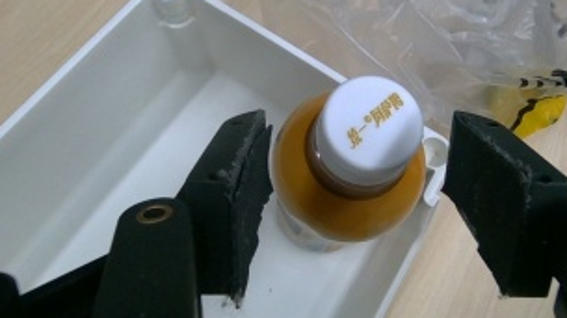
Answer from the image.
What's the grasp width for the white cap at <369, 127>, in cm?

Somewhere near 2.8 cm.

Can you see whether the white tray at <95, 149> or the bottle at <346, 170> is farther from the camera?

My answer is the white tray.

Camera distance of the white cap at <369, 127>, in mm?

Roughly 112 mm from the viewpoint.

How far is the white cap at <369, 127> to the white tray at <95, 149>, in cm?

Around 21.2 cm.

